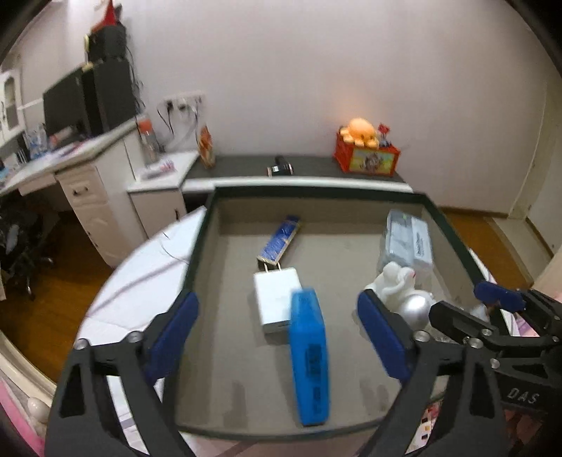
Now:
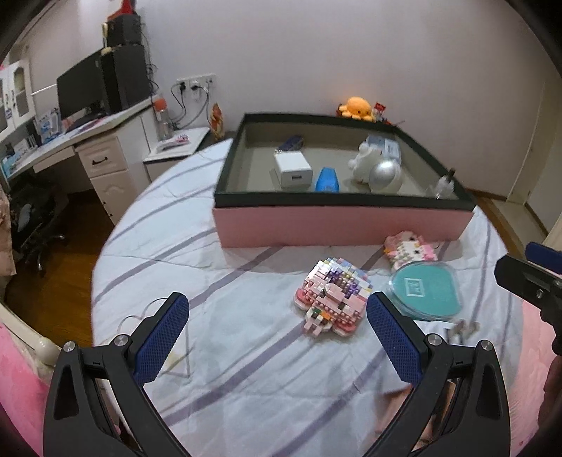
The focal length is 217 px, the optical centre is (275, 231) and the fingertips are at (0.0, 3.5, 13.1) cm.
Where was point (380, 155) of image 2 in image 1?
[412, 280]
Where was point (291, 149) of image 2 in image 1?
[280, 260]
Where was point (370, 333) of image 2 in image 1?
out of view
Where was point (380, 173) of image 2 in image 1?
[411, 312]
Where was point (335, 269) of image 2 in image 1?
out of view
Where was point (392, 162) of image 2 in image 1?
[425, 291]
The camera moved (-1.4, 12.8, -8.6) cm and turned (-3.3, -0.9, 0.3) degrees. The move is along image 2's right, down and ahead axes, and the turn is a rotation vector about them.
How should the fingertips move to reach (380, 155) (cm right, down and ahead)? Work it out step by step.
Same point in image 1: (412, 280)
Lens distortion: too large to triangulate
Depth by eye ≈ 23.7 cm
Right of the camera ≈ 13.1 cm
Down from the camera ≈ -9.5 cm
Offset = (right, down, depth) - fingertips = (13.1, -9.5, 23.7) - (0.0, 3.5, 13.1) = (13.1, -13.0, 10.6) cm
Between the fingers? no
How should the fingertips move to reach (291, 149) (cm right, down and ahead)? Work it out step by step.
Same point in image 1: (280, 260)
Lens distortion: small
Without the rotation = (280, 260) rotated by (3.3, 0.9, -0.3) degrees = (283, 247)
Shift in y = 247 - 149 = 98 px
Pixels from centre = 247 - 231 = 16 px
Depth = (focal length · move down - pixels from centre · move ahead) / shift = (217 · 12.8 - 16 · (-8.6)) / 98 = (2777.6 - (-137.6)) / 98 = 2915.2 / 98 = 29.7 cm
Right of the camera ≈ 2.3 cm
Down from the camera ≈ -11.8 cm
Offset = (right, down, depth) - fingertips = (2.3, -11.8, 29.7) - (0.0, 3.5, 13.1) = (2.3, -15.3, 16.6) cm
Between the fingers? no
